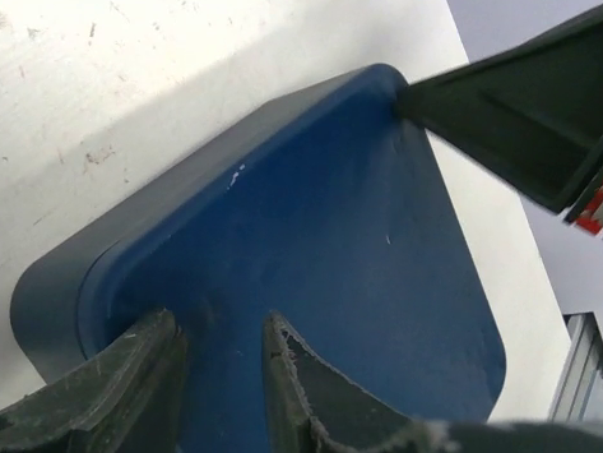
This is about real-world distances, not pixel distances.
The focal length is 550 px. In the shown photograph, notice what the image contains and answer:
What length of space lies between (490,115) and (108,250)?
5.99 inches

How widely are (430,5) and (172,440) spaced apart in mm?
367

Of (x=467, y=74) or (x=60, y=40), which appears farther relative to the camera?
(x=467, y=74)

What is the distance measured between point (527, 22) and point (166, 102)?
0.346 meters

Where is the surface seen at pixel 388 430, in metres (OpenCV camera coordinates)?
(0.011, 0.026, 0.070)

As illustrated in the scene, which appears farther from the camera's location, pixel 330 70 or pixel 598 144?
pixel 330 70

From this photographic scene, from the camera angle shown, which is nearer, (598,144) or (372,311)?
(598,144)

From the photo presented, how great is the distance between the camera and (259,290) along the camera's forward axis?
176mm

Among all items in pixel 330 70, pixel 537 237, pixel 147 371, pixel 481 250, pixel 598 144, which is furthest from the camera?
pixel 537 237

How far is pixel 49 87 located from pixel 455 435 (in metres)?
0.200

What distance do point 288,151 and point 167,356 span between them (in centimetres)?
9.3

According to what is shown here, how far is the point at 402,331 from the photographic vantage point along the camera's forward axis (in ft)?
0.774

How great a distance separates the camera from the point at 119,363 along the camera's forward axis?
0.097 m

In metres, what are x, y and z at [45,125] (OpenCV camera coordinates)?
(-0.093, -0.037, 0.192)

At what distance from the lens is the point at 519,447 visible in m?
0.033

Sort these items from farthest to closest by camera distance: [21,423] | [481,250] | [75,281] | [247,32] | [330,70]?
[481,250]
[330,70]
[247,32]
[75,281]
[21,423]

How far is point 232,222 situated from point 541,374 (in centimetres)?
43.0

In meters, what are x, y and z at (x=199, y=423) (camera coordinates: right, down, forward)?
(-0.029, 0.056, 0.153)

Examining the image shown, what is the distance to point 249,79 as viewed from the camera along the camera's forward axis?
0.271 metres

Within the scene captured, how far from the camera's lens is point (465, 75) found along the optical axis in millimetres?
224

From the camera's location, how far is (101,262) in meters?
0.143

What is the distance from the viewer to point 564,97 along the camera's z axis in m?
0.205

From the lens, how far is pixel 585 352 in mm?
601
